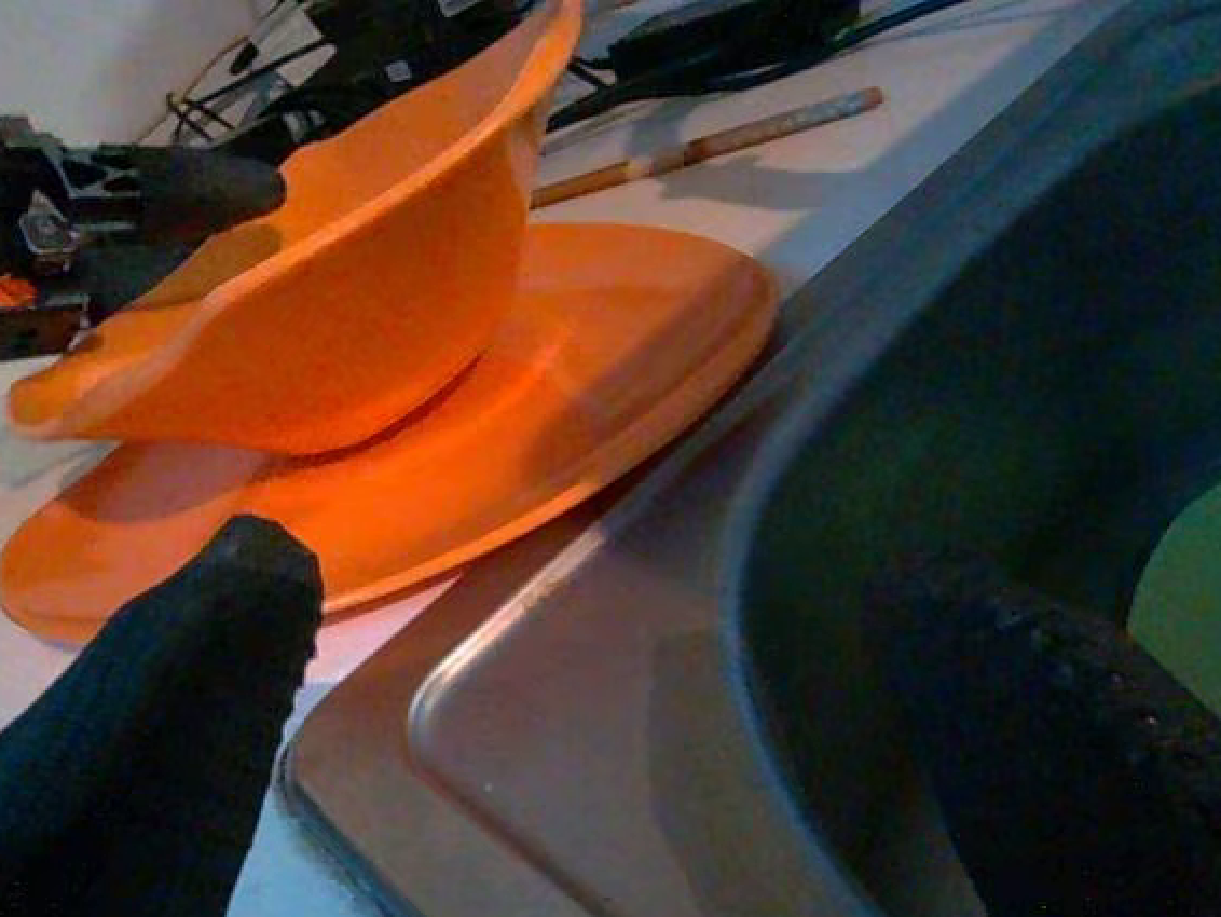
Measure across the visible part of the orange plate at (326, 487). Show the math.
Real span: about 22.3 cm
Opposite edges: (50, 635), (752, 260)
Span in the image = sqrt((752 - 50)^2 + (635 - 260)^2) = 796 px
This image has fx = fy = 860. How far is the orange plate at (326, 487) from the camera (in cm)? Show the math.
Distance = focal length * real span / span in the image = 860 * 22.3 / 796 = 24.1 cm
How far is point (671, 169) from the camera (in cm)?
38.7
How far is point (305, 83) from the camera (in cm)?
60.6
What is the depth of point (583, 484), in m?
0.176
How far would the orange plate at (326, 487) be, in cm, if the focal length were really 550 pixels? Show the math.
Distance = focal length * real span / span in the image = 550 * 22.3 / 796 = 15.4 cm
